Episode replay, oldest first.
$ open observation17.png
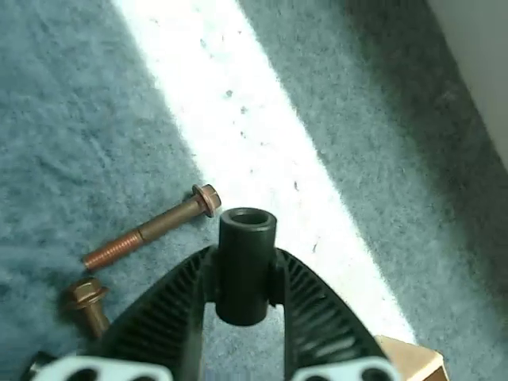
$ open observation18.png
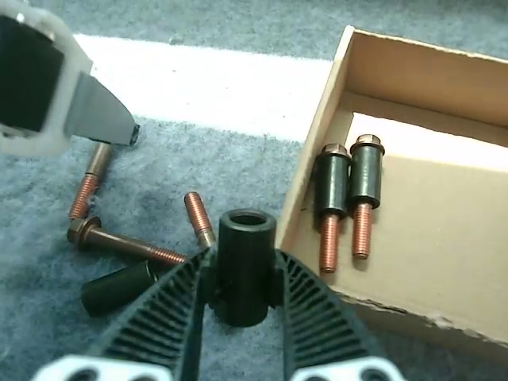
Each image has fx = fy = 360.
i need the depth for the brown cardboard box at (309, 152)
0.170 m
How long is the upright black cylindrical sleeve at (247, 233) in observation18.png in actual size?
0.038 m
